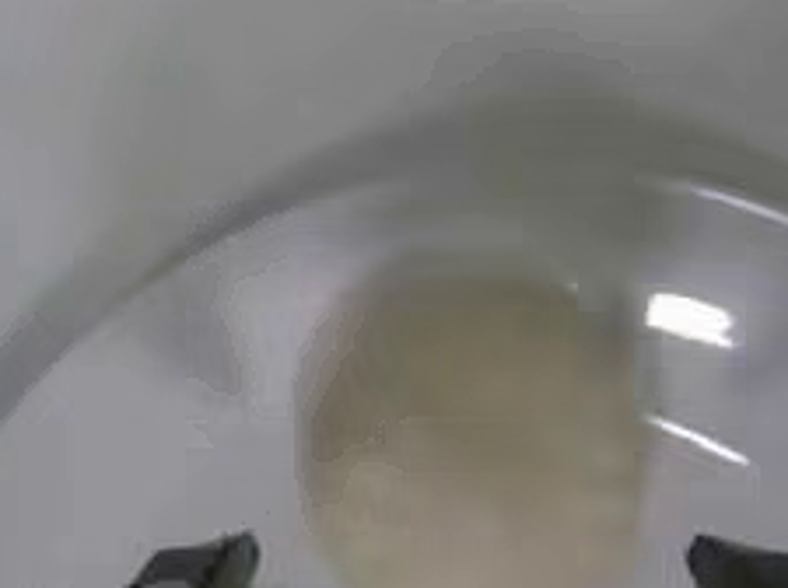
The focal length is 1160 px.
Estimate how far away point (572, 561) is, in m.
0.28
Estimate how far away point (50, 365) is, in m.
0.29
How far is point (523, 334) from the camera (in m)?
0.28
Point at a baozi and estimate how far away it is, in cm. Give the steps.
Location: (474, 453)
Opposite edges: (298, 443), (644, 460)
Apparent span = sqrt((644 - 298)^2 + (460 - 443)^2) = 346 px
True span: about 8.5 cm
Distance from the camera = focal length * true span / apparent span = 1160 * 8.5 / 346 = 28.5 cm
